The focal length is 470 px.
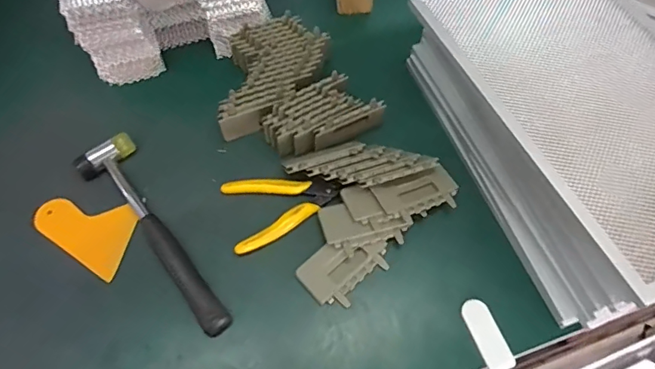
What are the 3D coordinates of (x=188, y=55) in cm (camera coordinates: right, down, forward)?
(-17.4, -16.3, 58.7)

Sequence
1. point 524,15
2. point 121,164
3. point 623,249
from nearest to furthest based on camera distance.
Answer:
point 623,249 → point 524,15 → point 121,164

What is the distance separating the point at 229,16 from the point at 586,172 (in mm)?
409

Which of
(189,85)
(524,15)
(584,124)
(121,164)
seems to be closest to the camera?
(584,124)

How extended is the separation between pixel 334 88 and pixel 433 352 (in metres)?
0.28

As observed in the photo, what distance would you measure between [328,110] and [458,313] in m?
0.24

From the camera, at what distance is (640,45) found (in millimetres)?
431

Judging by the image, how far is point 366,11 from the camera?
0.61 meters

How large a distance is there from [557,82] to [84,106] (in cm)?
53.2

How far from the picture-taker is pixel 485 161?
48.0cm

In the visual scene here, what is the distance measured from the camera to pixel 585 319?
0.40 metres

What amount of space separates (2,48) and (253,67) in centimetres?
33.4

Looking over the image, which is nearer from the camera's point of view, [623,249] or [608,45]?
[623,249]

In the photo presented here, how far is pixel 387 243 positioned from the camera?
46.5 cm

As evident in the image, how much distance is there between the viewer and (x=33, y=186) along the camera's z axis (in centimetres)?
55.5

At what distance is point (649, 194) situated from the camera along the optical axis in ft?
1.20

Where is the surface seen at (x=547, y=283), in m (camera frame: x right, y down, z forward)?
(0.203, 0.090, 0.433)

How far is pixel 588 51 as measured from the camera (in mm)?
438

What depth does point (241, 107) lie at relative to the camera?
1.623ft

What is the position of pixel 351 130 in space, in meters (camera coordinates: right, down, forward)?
(0.028, -0.061, 0.511)

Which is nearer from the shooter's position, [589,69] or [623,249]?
[623,249]

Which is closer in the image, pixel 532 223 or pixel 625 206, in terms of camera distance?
pixel 625 206

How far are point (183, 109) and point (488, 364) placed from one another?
1.361 feet
